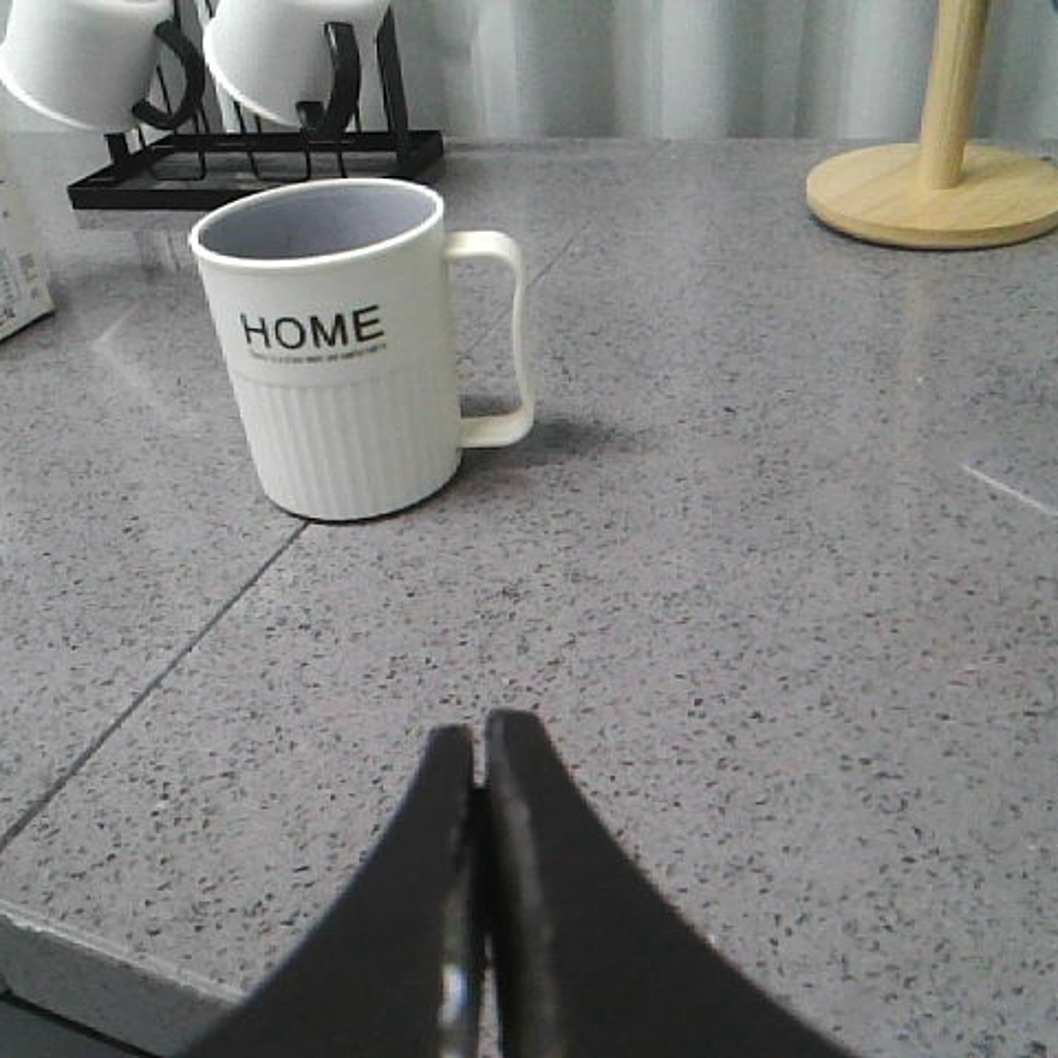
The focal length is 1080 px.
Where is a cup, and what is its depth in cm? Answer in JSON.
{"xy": [325, 274], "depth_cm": 32.3}
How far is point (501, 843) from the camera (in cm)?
9.0
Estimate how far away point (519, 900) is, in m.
0.082
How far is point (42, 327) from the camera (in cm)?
55.4
